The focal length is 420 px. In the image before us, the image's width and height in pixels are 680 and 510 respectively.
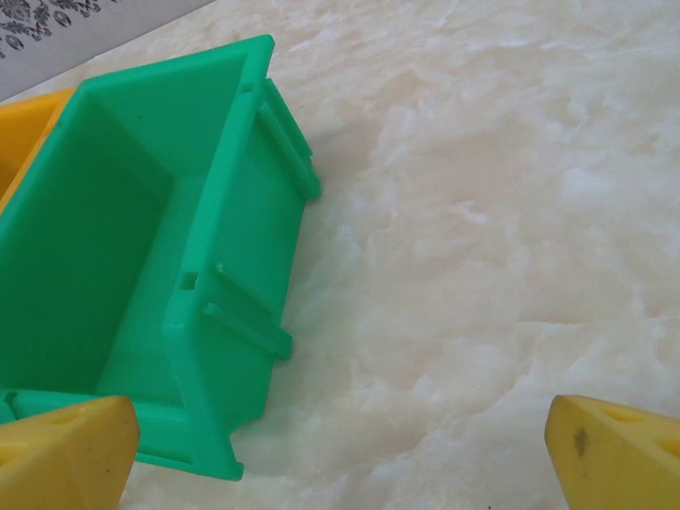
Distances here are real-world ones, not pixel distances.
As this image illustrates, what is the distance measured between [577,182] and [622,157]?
22 millimetres

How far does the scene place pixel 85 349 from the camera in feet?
0.703

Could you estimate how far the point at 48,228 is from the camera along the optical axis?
0.197m

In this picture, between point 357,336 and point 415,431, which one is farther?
point 357,336

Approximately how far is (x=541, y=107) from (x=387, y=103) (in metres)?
0.087

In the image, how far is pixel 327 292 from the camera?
0.680 ft

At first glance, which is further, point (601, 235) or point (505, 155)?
point (505, 155)

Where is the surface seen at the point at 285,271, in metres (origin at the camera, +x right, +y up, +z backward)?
(-0.028, -0.006, -0.211)

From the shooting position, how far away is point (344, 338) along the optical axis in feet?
0.631

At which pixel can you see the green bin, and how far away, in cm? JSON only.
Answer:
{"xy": [250, 266], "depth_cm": 17.4}

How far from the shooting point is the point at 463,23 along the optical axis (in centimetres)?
26.7

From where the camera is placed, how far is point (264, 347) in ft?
0.581

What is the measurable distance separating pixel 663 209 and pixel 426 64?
0.517 ft

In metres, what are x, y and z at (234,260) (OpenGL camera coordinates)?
(-0.041, -0.001, -0.161)

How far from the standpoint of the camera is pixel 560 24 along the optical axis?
0.785ft

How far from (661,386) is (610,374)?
15mm

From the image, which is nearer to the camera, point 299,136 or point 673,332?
point 673,332

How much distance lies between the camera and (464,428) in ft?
0.520
